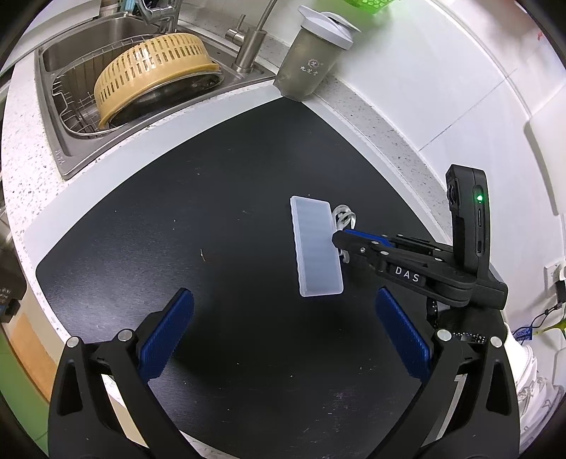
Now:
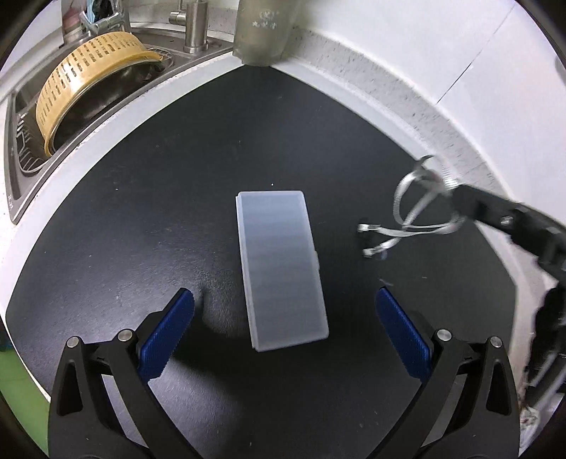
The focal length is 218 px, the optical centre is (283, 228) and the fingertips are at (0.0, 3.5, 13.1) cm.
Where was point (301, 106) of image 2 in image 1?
[320, 139]
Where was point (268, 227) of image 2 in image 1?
[311, 224]
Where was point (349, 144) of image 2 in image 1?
[353, 175]
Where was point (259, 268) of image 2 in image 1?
[308, 256]
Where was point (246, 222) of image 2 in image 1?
[299, 218]
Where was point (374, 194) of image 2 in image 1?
[367, 216]
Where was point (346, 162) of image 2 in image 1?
[351, 188]
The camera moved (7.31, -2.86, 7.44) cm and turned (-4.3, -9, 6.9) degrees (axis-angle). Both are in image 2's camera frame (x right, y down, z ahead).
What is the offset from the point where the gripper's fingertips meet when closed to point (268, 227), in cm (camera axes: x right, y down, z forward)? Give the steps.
Match in image 1: (311, 224)
Lens distortion: small
Without the rotation = (311, 224) rotated by (4.3, 9, -6.9) degrees = (345, 202)
Parallax in x = 345 - 268 = 77 px
Pixels from centre = 345 - 283 = 62 px
Depth = (focal length * move right - pixels from centre * move ahead) / parallax = (218 * 7.31 - 62 * 7.44) / 77 = (1593.58 - 461.28) / 77 = 1132.3 / 77 = 14.7 cm
Right of the camera = (x - centre x) * depth / focal length = (268 - 283) * 14.7 / 218 = -1.0 cm
Down from the camera = (y - centre y) * depth / focal length = (227 - 228) * 14.7 / 218 = -0.1 cm
Offset = (right, down, depth) - fingertips = (-1.0, -0.1, 14.7) - (0.0, 3.5, 13.1) = (-1.0, -3.6, 1.6) cm
Between the fingers? no
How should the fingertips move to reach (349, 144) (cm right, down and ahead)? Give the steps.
Match in image 1: (353, 175)
Lens distortion: small
Without the rotation = (353, 175) rotated by (4.3, 9, -6.9) degrees = (387, 142)
Parallax in x = 387 - 349 = 38 px
Pixels from centre = 387 - 283 = 104 px
Depth = (focal length * move right - pixels from centre * move ahead) / parallax = (218 * 7.31 - 104 * 7.44) / 38 = (1593.58 - 773.76) / 38 = 819.82 / 38 = 21.6 cm
Right of the camera: about 7.2 cm
Down from the camera: about -9.1 cm
Offset = (right, down, depth) - fingertips = (7.2, -9.1, 21.6) - (0.0, 3.5, 13.1) = (7.2, -12.6, 8.5) cm
Between the fingers? no
